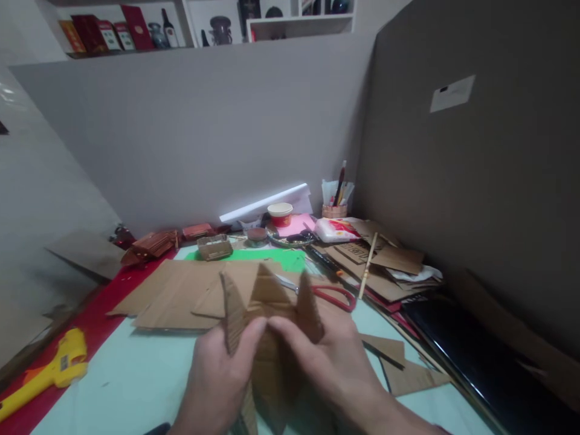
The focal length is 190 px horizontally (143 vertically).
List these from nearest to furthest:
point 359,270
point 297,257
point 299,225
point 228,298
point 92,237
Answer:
1. point 228,298
2. point 359,270
3. point 297,257
4. point 299,225
5. point 92,237

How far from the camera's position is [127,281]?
0.414m

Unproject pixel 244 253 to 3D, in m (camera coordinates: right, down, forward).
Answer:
(-0.129, 0.133, 0.511)

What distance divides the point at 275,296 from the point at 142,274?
44.2cm

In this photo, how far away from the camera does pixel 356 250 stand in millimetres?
460

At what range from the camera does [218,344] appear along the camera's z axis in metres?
0.168

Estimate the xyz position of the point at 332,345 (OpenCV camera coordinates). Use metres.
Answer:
(0.036, 0.148, 0.170)

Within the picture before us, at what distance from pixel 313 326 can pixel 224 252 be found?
374mm

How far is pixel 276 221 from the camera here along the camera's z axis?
0.578m

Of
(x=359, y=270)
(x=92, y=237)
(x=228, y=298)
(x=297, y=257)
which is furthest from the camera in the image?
(x=92, y=237)

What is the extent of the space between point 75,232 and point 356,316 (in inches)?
67.26

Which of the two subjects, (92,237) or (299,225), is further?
(92,237)

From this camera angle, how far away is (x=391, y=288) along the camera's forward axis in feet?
1.154

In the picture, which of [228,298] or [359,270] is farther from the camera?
[359,270]

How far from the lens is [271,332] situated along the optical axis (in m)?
0.199

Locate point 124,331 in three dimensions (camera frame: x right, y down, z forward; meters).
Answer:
(-0.289, 0.265, 0.295)

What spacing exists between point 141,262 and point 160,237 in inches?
3.79

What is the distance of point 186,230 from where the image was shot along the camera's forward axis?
0.553m

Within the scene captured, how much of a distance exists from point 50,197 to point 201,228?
121.1cm

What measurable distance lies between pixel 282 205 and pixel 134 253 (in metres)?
0.444

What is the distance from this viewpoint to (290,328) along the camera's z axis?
0.188 metres

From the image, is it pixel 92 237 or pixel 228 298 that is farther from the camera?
pixel 92 237

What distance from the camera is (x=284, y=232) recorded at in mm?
568
